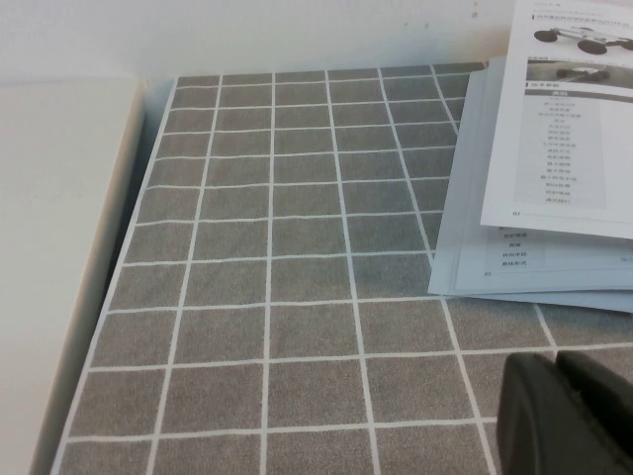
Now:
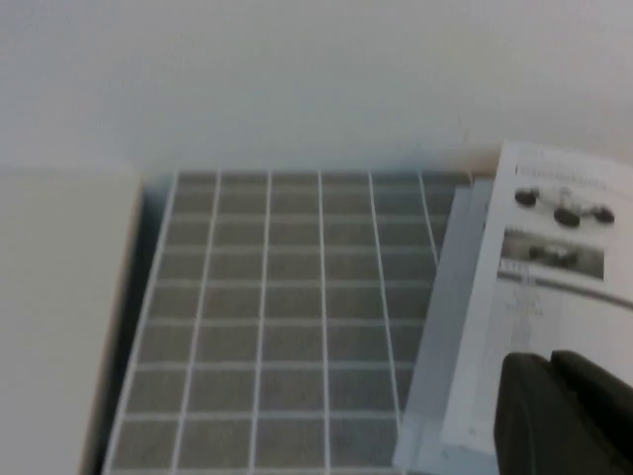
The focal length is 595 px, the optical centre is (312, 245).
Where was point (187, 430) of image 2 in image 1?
[194, 274]
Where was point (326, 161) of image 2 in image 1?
[332, 45]
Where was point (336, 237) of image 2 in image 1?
[347, 120]
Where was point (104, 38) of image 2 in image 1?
out of view
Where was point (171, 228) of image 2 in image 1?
[170, 119]
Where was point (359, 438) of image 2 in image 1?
[387, 272]
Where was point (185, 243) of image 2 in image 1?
[185, 130]
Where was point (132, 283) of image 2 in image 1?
[130, 175]
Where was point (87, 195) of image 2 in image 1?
[81, 99]
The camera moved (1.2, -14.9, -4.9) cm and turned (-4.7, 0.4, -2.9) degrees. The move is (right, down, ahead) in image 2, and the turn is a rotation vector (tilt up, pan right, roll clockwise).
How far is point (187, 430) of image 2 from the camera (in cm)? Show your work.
Match in image 1: (194, 274)
Lens distortion: small
With the camera's turn undone = (194, 274) rotated by (4.7, -0.4, 2.9) degrees = (190, 219)
Disparity in y = 219 - 430 = -211 px
Pixels from centre = 219 - 245 = -26 px
Depth = (focal length * move down - pixels from centre * move ahead) / disparity = (595 * (-14.9) - (-26) * (-4.9)) / (-211) = (-8865.5 - 127.4) / (-211) = -8992.9 / (-211) = 42.6 cm
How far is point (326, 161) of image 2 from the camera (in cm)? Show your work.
Match in image 1: (332, 45)
Lens distortion: small
With the camera's turn undone = (332, 45) rotated by (4.7, -0.4, 2.9) degrees = (340, -10)
Disparity in y = -10 - 161 = -171 px
Pixels from centre = -10 - 245 = -255 px
Depth = (focal length * move down - pixels from centre * move ahead) / disparity = (595 * (-14.9) - (-255) * (-4.9)) / (-171) = (-8865.5 - 1249.5) / (-171) = -10115 / (-171) = 59.2 cm
